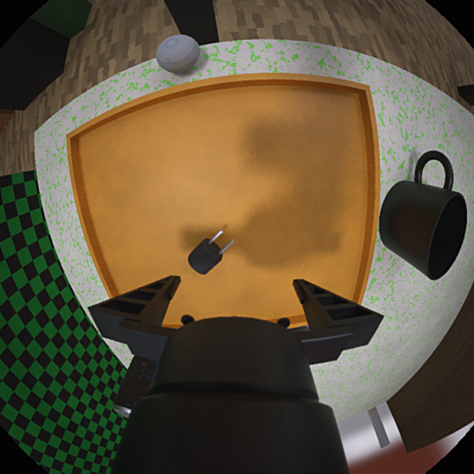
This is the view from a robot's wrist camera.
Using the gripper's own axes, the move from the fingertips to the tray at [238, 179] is 0.000 meters to the right, 0.065 meters up and 0.053 meters forward.
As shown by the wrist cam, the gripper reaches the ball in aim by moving up.
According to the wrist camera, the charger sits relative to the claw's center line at 0.006 meters up.
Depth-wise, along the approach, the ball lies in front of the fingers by 0.020 meters.
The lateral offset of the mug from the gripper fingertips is 0.158 meters to the right.
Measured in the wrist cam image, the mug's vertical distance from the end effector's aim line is 0.050 meters up.
